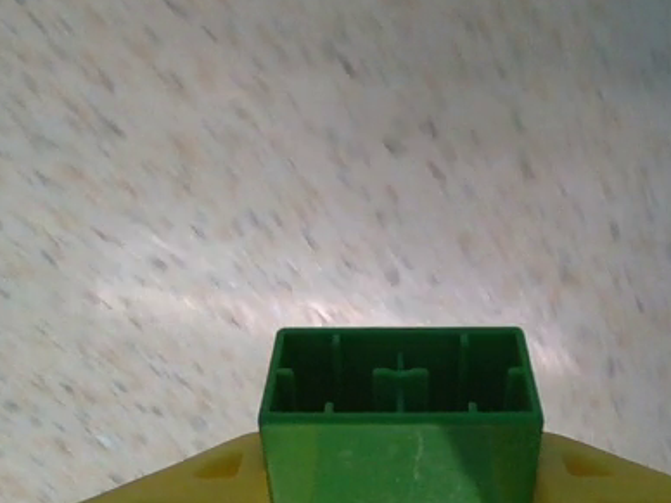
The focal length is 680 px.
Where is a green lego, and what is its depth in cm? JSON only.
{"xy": [400, 462], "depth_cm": 8.3}
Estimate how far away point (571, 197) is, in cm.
16.2
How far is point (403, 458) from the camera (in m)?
0.082
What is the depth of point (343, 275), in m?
0.175
